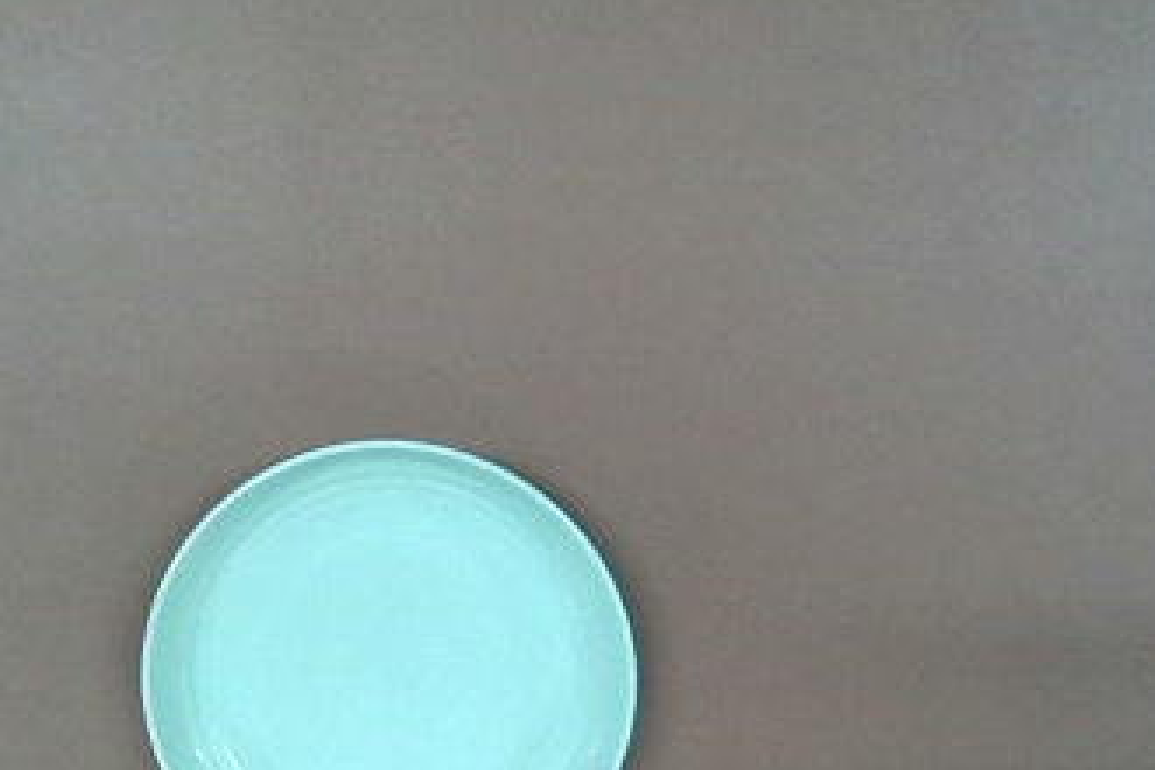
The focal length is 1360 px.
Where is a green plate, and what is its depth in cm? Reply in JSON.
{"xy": [386, 645], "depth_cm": 56.5}
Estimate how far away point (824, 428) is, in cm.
55.2
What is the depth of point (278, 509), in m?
0.546
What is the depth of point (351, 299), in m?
0.542
